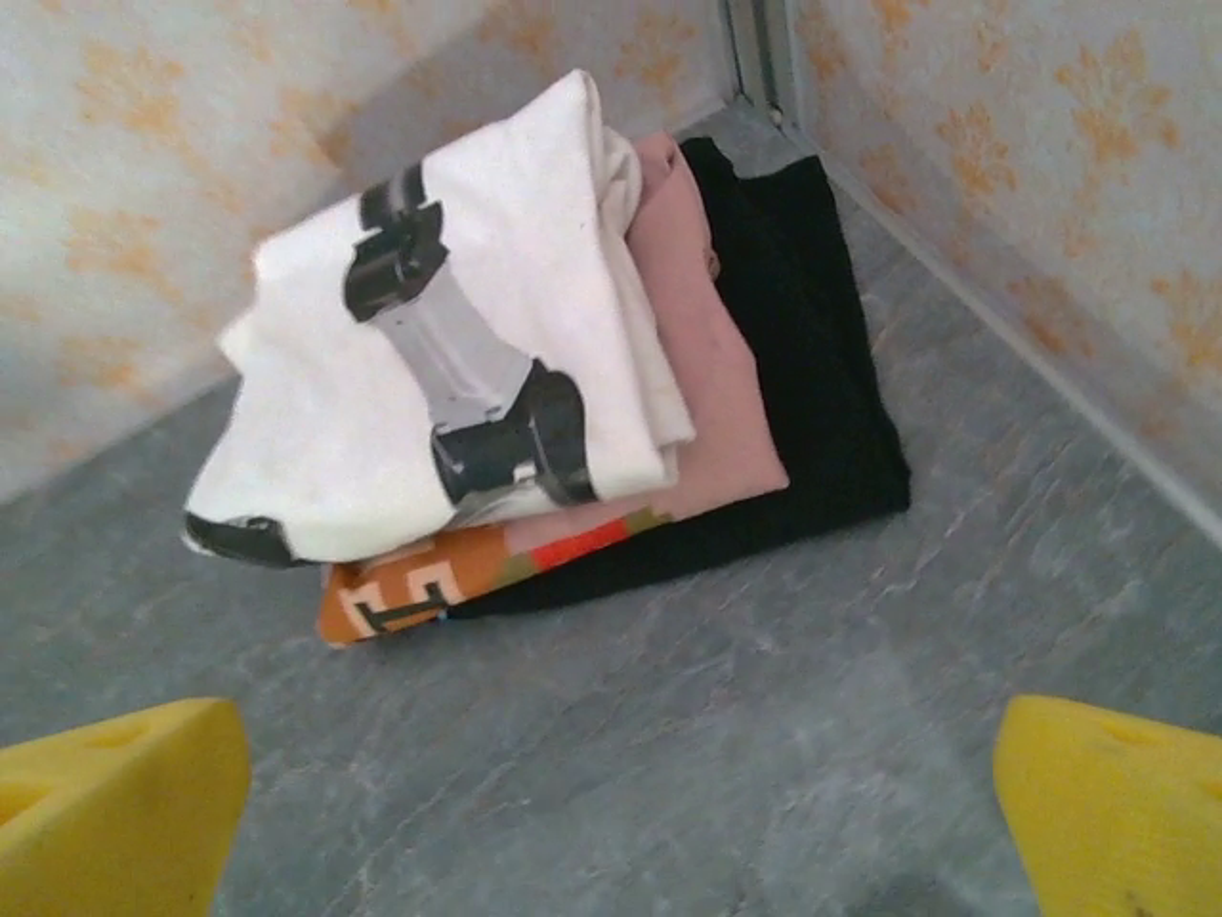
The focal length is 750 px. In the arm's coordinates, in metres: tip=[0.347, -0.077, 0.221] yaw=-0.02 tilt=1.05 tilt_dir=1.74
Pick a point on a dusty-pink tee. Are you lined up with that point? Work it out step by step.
Dusty-pink tee: pixel (722, 373)
Going straight down, the gripper lands at: (807, 853)
Offset right in the image ≈ -0.004 m
Offset up in the image ≈ 0.165 m
Image right, in the arm's axes = (cos(yaw), sin(yaw)) = (cos(-0.02), sin(-0.02)) = (1.000, -0.020)
Image up, in the arm's axes = (-sin(yaw), cos(yaw)) = (0.020, 1.000)
Move = offset right × image right + offset up × image up = -0.004 × (1.000, -0.020) + 0.165 × (0.020, 1.000) = (-0.001, 0.165) m
New position = tip + move = (0.347, -0.077) + (-0.001, 0.165) = (0.346, 0.088) m
Distance to move = √((-0.001)² + 0.165²) = 0.165 m
Lined up (within 0.02 m)? 0.165 ≥ 0.02, so no
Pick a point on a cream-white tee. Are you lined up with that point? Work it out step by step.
Cream-white tee: pixel (554, 287)
Going straight down, the gripper lands at: (807, 853)
Offset right in the image ≈ -0.064 m
Offset up in the image ≈ 0.198 m
Image right, in the arm's axes = (cos(yaw), sin(yaw)) = (cos(-0.02), sin(-0.02)) = (1.000, -0.020)
Image up, in the arm's axes = (-sin(yaw), cos(yaw)) = (0.020, 1.000)
Move = offset right × image right + offset up × image up = -0.064 × (1.000, -0.020) + 0.198 × (0.020, 1.000) = (-0.060, 0.199) m
New position = tip + move = (0.347, -0.077) + (-0.060, 0.199) = (0.287, 0.122) m
Distance to move = √((-0.060)² + 0.199²) = 0.208 m
Lined up (within 0.02 m)? 0.208 ≥ 0.02, so no
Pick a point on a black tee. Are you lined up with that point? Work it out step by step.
Black tee: pixel (812, 363)
Going straight down, the gripper lands at: (807, 853)
Offset right in the image ≈ 0.030 m
Offset up in the image ≈ 0.195 m
Image right, in the arm's axes = (cos(yaw), sin(yaw)) = (cos(-0.02), sin(-0.02)) = (1.000, -0.020)
Image up, in the arm's axes = (-sin(yaw), cos(yaw)) = (0.020, 1.000)
Move = offset right × image right + offset up × image up = 0.030 × (1.000, -0.020) + 0.195 × (0.020, 1.000) = (0.034, 0.194) m
New position = tip + move = (0.347, -0.077) + (0.034, 0.194) = (0.381, 0.117) m
Distance to move = √(0.034² + 0.194²) = 0.197 m
Lined up (within 0.02 m)? 0.197 ≥ 0.02, so no
